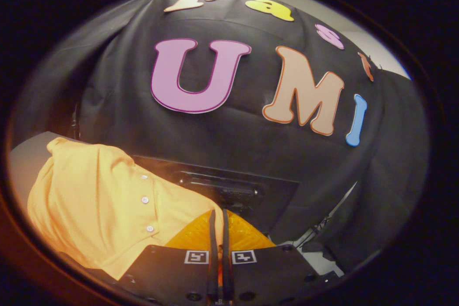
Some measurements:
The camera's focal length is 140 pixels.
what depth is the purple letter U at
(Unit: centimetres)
37.6 cm
